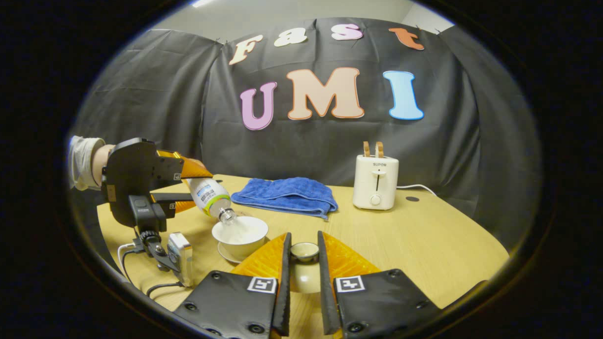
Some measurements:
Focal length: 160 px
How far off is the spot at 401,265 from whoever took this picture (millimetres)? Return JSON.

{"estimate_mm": 176}

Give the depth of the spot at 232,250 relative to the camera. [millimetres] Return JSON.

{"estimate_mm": 195}

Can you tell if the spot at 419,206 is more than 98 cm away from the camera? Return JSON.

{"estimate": false}

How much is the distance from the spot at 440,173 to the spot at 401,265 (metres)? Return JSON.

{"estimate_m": 0.556}

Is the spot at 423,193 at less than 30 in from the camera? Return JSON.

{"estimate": true}

